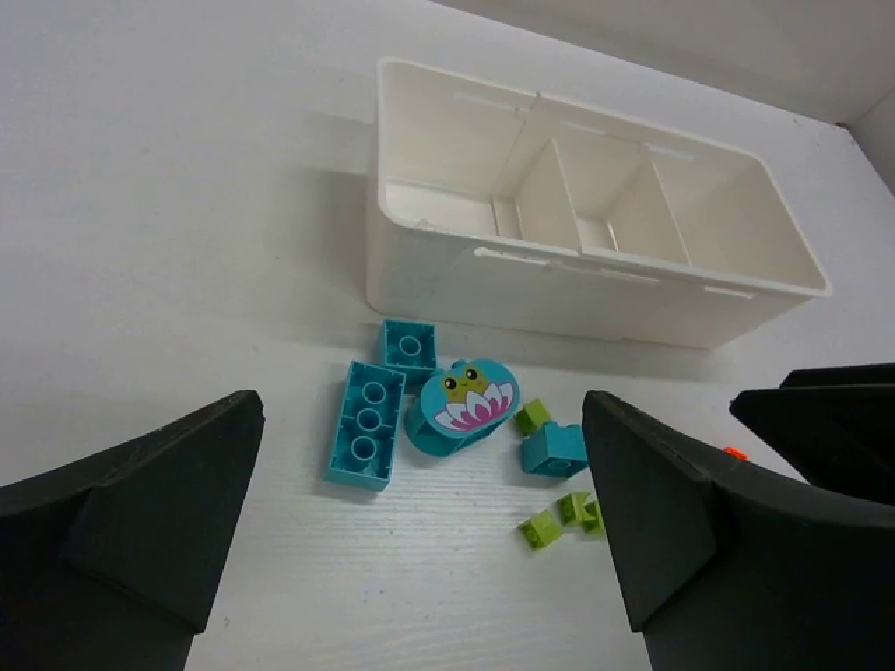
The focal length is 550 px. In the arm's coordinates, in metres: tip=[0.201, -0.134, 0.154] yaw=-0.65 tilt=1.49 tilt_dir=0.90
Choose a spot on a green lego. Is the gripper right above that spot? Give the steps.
Green lego: at (539, 530)
Where the gripper would land: (344, 540)
Offset right in the image ≈ 0.101 m
Offset up in the image ≈ 0.010 m
Image right, in the arm's axes = (cos(yaw), sin(yaw)) = (cos(-0.65), sin(-0.65)) = (0.796, -0.605)
Image up, in the arm's axes = (-sin(yaw), cos(yaw)) = (0.605, 0.796)
Move = offset right × image right + offset up × image up = 0.101 × (0.796, -0.605) + 0.010 × (0.605, 0.796) = (0.086, -0.053) m
New position = tip + move = (0.201, -0.134) + (0.086, -0.053) = (0.287, -0.187) m
Length of the move = √(0.086² + (-0.053)²) = 0.101 m
Lined up (within 0.02 m)? 0.101 ≥ 0.02, so no
